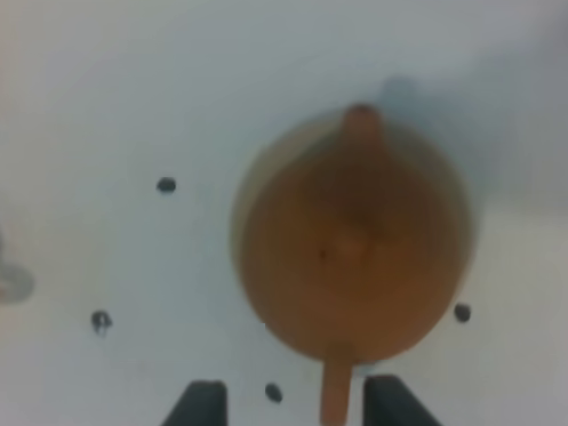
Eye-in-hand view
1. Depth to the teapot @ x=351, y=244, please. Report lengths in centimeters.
Looks like 25.1cm.
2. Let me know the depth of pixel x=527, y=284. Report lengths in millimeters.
Looks like 313mm.
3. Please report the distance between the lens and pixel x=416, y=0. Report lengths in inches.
Maybe 12.8in.
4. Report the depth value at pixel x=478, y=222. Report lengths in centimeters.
Somewhere near 31.5cm.
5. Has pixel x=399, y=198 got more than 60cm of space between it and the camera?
nope
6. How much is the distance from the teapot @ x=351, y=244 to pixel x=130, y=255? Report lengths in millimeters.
I get 124mm.
